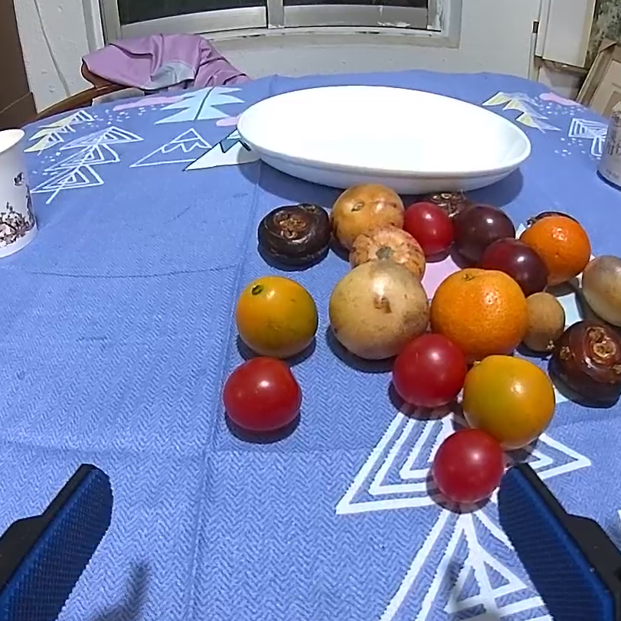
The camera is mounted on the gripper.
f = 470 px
(1) If the camera rolled a half turn around its lens axis, which side of the image would the purple cloth seen at column 151, row 63 be on, right or left?
Solution: Right.
(2) Swinging the camera left or right would put the purple cloth seen at column 151, row 63 farther from the centre of view. Which is it?
Solution: Right.
